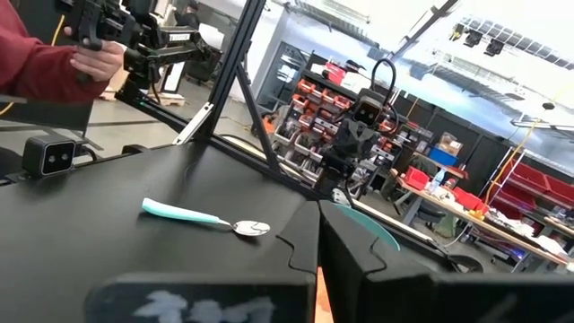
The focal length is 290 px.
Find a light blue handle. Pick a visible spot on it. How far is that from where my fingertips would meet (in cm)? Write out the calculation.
Where the fingertips would meet: pixel (316, 212), depth ≈ 10.9 cm
Light blue handle: pixel (162, 210), depth ≈ 40.4 cm
Ahead = object depth - fingertip depth = 40.4 - 10.9 = 29.5 cm
Right of the fingertips ≈ -18.6 cm
Down from the fingertips ≈ 4.8 cm
Distance = √(ahead² + right² + down²) = √(29.5² + (-18.6)² + 4.8²) = 35.2 cm
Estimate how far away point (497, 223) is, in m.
2.482
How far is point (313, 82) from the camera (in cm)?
238.5
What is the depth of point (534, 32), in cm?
334.8
